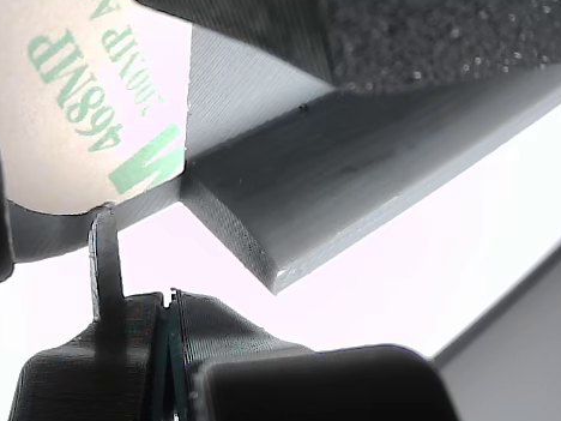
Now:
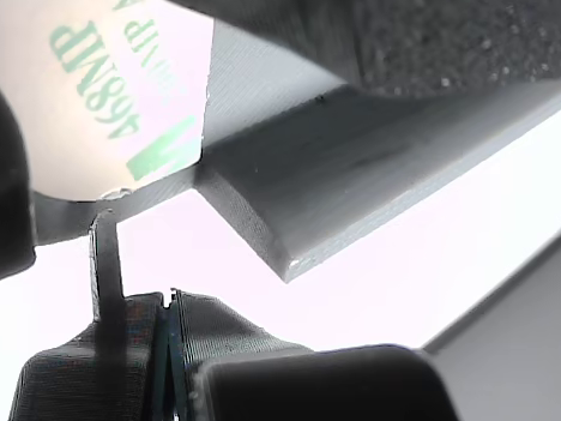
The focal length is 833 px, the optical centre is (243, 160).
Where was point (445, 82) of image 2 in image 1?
[416, 75]
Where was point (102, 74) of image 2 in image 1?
[81, 85]
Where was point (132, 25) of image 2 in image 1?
[109, 34]
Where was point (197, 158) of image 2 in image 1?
[181, 170]
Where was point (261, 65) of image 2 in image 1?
[243, 74]
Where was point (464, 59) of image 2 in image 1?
[434, 50]
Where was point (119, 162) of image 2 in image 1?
[101, 175]
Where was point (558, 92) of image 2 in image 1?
[545, 96]
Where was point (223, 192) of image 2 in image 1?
[208, 204]
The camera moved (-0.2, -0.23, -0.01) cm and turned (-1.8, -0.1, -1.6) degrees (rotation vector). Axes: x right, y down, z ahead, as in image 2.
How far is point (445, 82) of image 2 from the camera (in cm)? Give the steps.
In image 1: (416, 75)
Lens distortion: too large to triangulate
Depth by eye: about 6.5 cm
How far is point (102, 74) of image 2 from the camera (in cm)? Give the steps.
In image 1: (81, 85)
Lens distortion: small
Corrected for the turn = (81, 85) rotated by (1.8, 0.1, 1.6) degrees = (84, 54)
Disparity in y = 54 - 74 = -20 px
Pixels from centre = 54 - 160 = -106 px
Depth = (focal length * move down - pixels from centre * move ahead) / disparity = (833 * (-0.23) - (-106) * (-0.01)) / (-20) = (-191.59 - 1.06) / (-20) = -192.65 / (-20) = 9.6 cm
